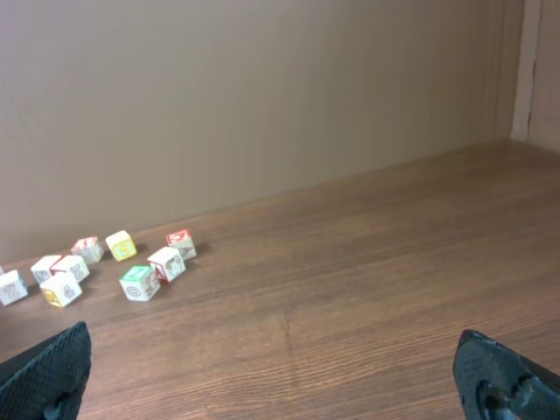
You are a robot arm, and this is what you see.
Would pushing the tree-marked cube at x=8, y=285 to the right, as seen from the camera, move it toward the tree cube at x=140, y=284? Yes
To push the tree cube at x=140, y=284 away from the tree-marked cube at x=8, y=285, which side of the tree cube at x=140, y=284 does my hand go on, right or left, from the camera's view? Left
